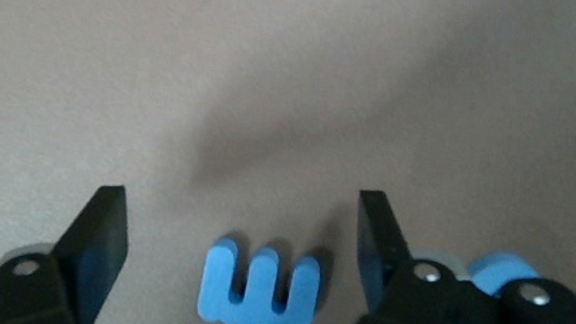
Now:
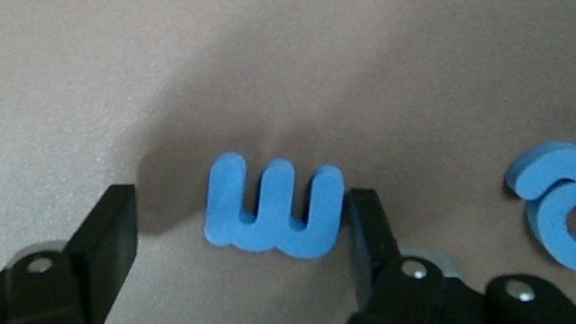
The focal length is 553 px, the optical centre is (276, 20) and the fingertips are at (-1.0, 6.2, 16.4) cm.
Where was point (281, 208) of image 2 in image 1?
[265, 292]
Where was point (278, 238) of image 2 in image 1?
[260, 318]
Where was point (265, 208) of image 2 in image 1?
[251, 291]
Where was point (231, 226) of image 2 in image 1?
[220, 304]
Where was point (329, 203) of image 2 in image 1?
[306, 290]
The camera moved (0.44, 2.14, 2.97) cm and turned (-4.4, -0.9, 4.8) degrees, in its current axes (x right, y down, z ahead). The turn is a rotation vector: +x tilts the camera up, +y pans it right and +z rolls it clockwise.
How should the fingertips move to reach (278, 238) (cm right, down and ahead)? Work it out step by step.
Same point in image 1: (260, 318)
Lens distortion: small, but the point shifts too little to triangulate reliably
Estimated depth ≈ 14.8 cm
Right of the camera = (x - centre x) · depth / focal length = (278 - 276) · 14.8 / 553 = 0.1 cm
Down from the camera = (y - centre y) · depth / focal length = (238 - 20) · 14.8 / 553 = 5.8 cm
Offset = (right, down, depth) - fingertips = (0.1, 5.8, 14.8) - (-1.0, 6.2, 16.4) = (1.1, -0.4, -1.6) cm
Between the fingers? yes
